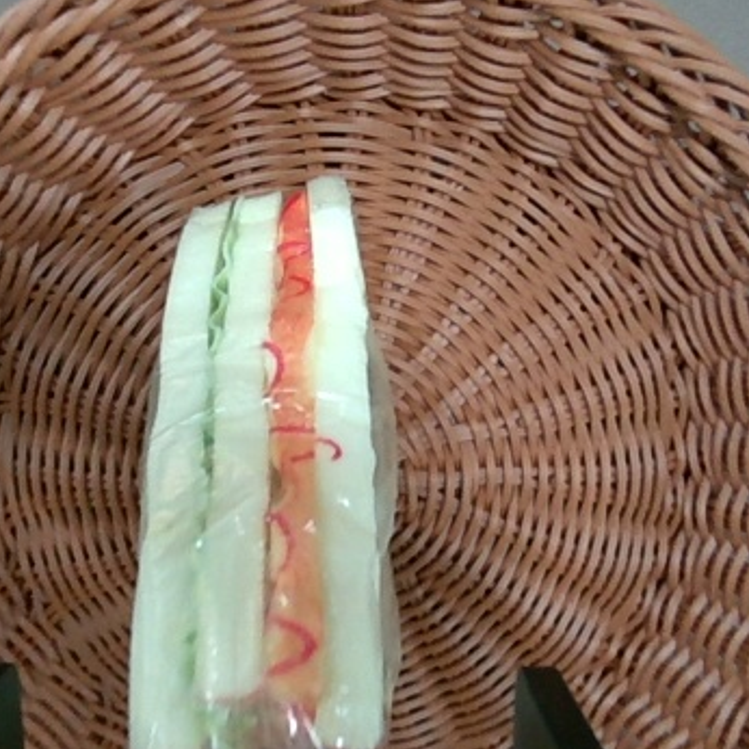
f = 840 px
How far am I from the sandwich, measured at the fingertips?
Answer: 33 millimetres away.
How far am I from the basket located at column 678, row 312, measured at the fingertips?
Answer: 164 millimetres away.
